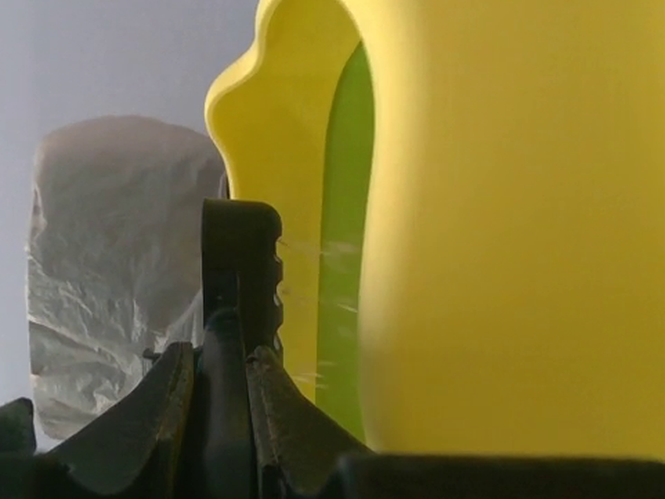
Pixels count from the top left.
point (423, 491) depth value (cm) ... 3.3
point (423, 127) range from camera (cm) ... 12.8
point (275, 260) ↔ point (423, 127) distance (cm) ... 8.4
